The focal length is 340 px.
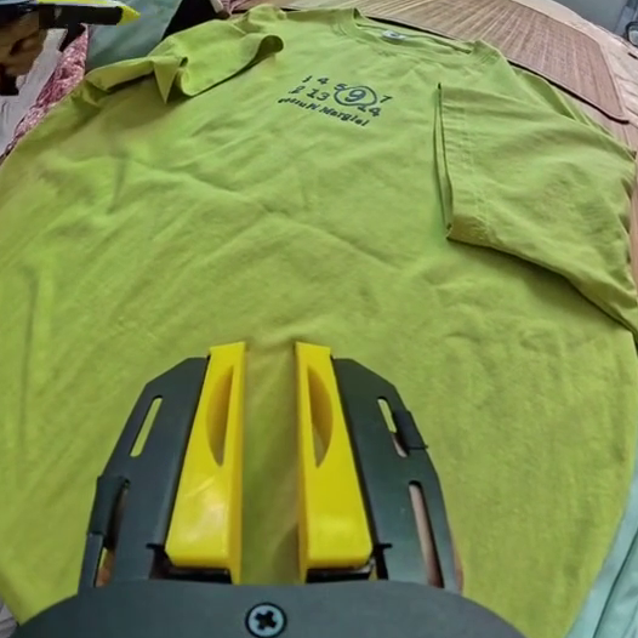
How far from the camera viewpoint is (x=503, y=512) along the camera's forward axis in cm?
15.6

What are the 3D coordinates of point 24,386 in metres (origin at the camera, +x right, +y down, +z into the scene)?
(-0.218, 0.044, 0.188)

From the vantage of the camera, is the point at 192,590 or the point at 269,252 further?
the point at 269,252

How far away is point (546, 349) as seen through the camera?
0.201 metres

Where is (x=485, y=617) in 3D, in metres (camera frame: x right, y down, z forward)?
(0.032, 0.049, 0.040)

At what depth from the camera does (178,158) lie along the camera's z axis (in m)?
0.295

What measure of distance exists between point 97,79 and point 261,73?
0.238m

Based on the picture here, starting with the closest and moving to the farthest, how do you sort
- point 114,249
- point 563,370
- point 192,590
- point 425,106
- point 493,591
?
point 192,590, point 493,591, point 563,370, point 114,249, point 425,106

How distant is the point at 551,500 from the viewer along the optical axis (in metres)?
0.157

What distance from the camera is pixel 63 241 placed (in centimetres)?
25.4

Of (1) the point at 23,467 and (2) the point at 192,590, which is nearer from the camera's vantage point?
(2) the point at 192,590

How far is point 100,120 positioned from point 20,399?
37.3 cm

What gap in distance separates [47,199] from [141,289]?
214 mm

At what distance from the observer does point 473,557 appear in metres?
0.145

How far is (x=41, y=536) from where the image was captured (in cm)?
13.7

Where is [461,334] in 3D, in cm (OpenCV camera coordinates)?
(9.0, 0.8, 20.6)

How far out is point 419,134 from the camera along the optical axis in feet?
0.994

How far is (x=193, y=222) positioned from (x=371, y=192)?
142mm

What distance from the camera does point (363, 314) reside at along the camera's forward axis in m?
0.212

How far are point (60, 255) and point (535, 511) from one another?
40.6cm

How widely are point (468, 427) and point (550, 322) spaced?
0.102m

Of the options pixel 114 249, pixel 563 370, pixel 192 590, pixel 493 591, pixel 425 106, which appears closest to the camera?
pixel 192 590

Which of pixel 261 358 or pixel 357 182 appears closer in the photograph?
pixel 261 358
